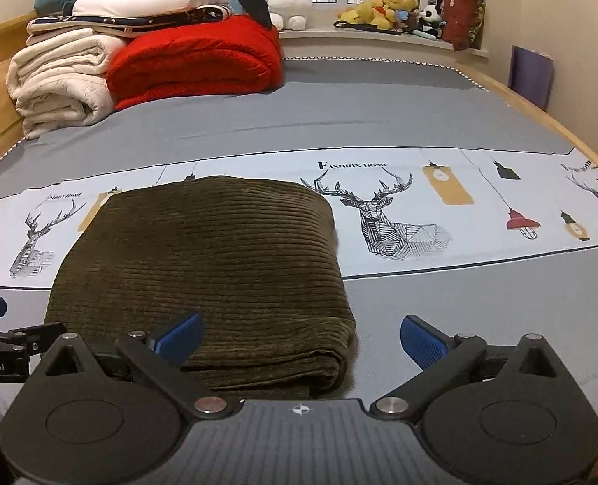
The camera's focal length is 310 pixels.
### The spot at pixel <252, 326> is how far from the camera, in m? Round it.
0.26 metres

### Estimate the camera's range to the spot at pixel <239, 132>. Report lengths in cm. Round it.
66 centimetres

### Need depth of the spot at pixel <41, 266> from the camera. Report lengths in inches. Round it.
15 inches

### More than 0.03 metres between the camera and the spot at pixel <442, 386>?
yes

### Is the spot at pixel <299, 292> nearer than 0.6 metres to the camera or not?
yes

